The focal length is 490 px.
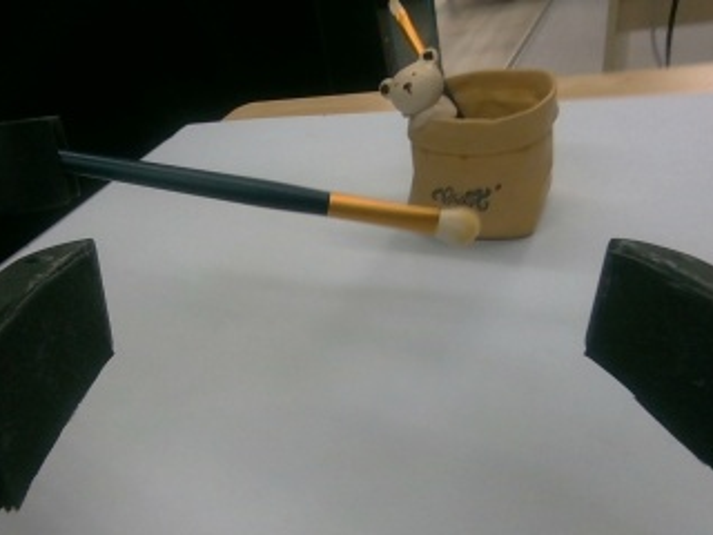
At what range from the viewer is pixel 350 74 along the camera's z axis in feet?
4.828

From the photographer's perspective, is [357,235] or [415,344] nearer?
[415,344]

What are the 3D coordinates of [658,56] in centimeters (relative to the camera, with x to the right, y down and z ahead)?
(82.3, -57.9, 139.9)

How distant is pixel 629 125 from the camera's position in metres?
0.354

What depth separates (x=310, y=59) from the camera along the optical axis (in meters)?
1.389

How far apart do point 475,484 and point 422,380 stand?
53 mm

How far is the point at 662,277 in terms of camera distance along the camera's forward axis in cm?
6.9

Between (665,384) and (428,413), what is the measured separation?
0.502 feet

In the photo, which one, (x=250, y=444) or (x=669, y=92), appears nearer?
(x=250, y=444)

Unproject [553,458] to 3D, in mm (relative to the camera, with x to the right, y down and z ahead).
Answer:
(73, 72, 188)

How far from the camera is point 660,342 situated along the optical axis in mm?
69

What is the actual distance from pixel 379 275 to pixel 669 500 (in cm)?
16.8

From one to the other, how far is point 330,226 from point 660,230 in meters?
0.193

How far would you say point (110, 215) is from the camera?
17.36 inches

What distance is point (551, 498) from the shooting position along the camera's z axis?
6.99 inches

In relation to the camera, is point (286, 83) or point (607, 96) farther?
point (286, 83)

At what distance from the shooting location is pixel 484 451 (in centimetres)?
19.6
